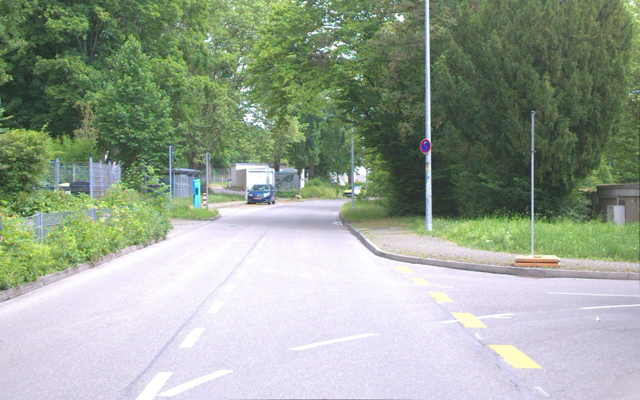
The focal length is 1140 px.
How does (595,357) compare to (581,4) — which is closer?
(595,357)

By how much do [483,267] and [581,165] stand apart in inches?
494

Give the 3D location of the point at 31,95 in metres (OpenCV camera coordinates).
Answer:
(-17.65, -6.13, 70.43)

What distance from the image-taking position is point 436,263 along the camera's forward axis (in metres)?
23.8

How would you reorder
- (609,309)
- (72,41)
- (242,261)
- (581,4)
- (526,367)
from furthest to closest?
(72,41), (581,4), (242,261), (609,309), (526,367)

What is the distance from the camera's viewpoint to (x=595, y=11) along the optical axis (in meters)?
34.4

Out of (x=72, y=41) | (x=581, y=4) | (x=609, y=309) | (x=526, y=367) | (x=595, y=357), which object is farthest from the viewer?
(x=72, y=41)

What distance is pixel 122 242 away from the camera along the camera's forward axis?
23.7 m

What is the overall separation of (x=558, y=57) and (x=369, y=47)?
1093cm

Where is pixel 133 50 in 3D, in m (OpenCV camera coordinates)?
(-11.05, -8.63, 68.27)

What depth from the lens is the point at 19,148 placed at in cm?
4343

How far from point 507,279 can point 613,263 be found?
10.5 ft

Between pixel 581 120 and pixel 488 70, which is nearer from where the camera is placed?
pixel 581 120

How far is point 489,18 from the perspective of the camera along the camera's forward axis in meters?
35.8

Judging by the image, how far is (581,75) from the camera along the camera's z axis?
33743mm

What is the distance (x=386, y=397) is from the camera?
8.54 meters

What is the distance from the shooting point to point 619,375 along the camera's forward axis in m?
9.83

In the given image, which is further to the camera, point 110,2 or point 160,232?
point 110,2

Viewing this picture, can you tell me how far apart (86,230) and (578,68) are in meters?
18.5

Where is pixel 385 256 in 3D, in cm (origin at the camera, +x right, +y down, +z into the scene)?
(158, 139, 2660)

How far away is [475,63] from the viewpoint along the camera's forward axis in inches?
1406

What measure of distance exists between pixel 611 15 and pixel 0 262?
83.8 feet

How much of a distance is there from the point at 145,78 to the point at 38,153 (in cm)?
1463
